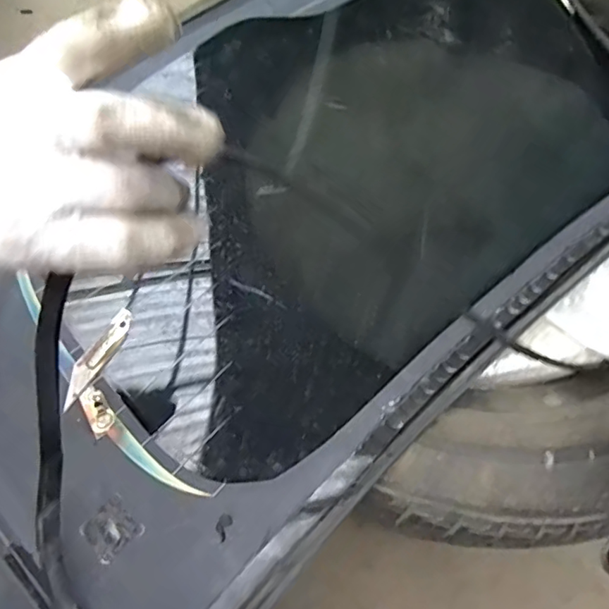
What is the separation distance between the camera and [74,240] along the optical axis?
0.20m

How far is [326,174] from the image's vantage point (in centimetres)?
48.9

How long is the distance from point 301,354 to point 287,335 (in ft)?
0.06

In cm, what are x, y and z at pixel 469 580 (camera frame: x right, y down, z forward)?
(15.5, 26.4, 60.5)

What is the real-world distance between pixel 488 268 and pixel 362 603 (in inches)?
14.09

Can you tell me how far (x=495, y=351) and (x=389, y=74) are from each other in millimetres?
292

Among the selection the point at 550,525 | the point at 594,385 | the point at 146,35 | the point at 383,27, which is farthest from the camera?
the point at 383,27

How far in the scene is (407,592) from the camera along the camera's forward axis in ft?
1.97

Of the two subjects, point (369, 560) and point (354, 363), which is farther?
point (369, 560)

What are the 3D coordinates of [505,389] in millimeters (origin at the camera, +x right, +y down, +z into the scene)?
(157, 63, 476)

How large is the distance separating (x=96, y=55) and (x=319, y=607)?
22.41 inches

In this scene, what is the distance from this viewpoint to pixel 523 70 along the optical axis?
56.7 centimetres

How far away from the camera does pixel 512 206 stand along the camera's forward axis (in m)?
0.51

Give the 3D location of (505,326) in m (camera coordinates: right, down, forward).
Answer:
(0.156, 0.013, 0.460)

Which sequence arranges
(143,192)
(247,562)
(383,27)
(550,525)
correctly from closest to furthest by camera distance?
1. (143,192)
2. (247,562)
3. (550,525)
4. (383,27)

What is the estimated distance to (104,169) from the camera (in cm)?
19.3

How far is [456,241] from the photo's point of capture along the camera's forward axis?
1.608ft

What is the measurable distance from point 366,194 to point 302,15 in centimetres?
22.9

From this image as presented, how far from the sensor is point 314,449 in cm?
40.3

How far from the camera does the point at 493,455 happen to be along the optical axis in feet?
1.40

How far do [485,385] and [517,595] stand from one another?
25.6cm

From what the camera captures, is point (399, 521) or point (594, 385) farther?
point (594, 385)

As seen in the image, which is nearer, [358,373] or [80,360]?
[80,360]
